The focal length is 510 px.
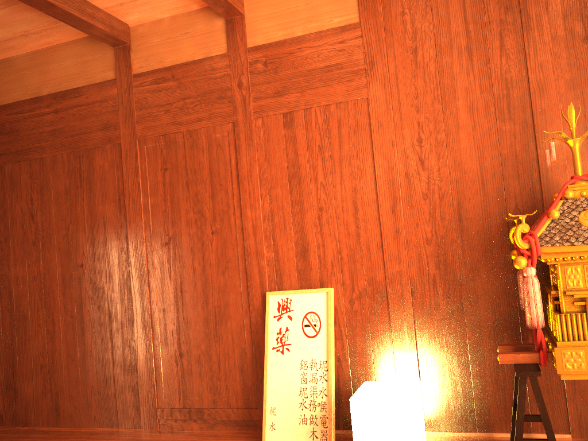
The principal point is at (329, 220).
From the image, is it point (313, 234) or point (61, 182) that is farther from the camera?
point (61, 182)

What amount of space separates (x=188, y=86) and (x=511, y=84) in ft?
6.07

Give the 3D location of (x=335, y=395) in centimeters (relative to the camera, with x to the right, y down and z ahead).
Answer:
(3, 95, 276)

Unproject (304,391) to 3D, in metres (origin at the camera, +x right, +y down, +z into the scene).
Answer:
(-0.13, 0.89, 2.64)

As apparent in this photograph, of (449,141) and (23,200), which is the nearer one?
(449,141)

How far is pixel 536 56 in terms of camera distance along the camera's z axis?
248 centimetres

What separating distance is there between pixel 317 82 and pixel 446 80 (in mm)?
705

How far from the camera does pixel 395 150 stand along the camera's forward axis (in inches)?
106

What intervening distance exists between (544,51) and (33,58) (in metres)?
3.25

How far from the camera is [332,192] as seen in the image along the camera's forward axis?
2.79m

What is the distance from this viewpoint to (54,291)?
11.0ft

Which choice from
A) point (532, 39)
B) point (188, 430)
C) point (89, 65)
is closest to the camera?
point (532, 39)

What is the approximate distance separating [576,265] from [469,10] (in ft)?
4.61

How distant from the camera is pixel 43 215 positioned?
11.2ft

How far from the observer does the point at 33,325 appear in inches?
134

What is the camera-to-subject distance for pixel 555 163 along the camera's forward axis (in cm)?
244

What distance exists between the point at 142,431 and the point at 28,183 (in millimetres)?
1824

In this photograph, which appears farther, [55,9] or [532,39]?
[55,9]

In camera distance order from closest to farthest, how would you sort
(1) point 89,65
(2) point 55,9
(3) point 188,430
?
(2) point 55,9 → (3) point 188,430 → (1) point 89,65

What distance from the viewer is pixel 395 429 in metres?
2.21

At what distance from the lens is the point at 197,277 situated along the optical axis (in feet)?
9.99

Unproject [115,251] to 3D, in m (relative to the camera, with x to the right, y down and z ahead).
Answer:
(-1.36, 0.20, 3.23)

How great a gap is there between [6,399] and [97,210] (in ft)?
4.87
